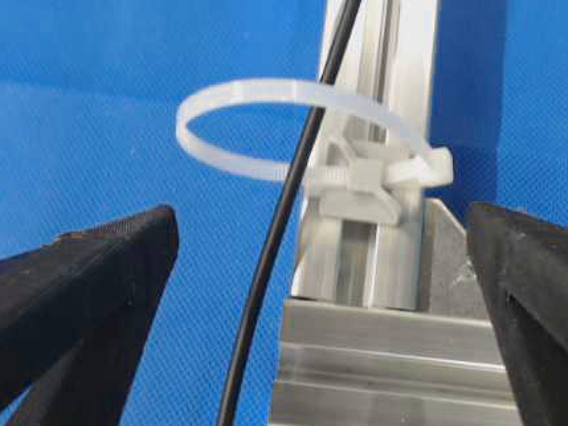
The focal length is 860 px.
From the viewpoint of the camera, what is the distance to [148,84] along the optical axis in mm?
257

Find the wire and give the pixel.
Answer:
(249,328)

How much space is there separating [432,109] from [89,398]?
154mm

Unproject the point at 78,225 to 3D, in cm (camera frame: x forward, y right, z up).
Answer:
(24.4, -5.7, -0.3)

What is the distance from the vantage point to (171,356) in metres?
0.229

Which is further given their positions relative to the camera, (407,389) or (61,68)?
(61,68)

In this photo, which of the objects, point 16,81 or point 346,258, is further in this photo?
point 16,81

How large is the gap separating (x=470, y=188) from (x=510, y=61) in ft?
0.140

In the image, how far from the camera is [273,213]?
0.240m

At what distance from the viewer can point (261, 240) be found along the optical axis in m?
0.238

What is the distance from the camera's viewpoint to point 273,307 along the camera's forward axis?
231 mm

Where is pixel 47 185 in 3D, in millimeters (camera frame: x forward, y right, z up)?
(249, -67, 8)

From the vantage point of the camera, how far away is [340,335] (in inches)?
7.92

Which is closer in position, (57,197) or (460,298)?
(460,298)

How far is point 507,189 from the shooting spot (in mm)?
236

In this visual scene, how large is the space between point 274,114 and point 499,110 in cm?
6.5

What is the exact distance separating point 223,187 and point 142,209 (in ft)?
0.076

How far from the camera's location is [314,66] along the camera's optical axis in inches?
10.03
